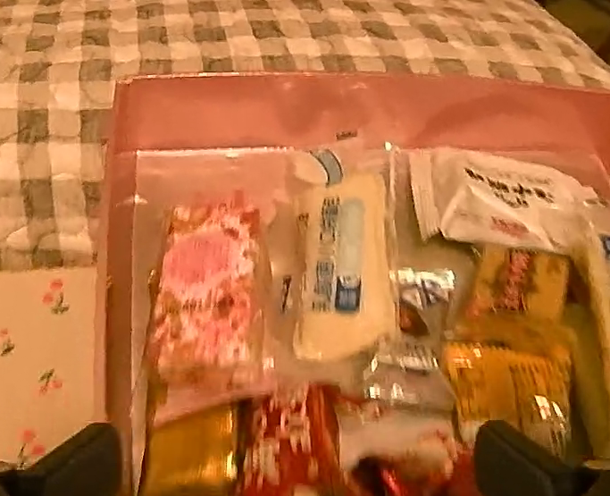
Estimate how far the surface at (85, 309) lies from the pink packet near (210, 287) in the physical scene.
9.6 centimeters
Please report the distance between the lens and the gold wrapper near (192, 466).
20.5 centimeters
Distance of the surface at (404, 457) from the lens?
19.8 centimeters
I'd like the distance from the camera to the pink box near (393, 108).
29.9 centimeters
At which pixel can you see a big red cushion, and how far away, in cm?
not in view
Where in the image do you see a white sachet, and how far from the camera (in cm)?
(509, 197), 27.1 centimeters
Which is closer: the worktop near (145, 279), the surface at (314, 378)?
not visible
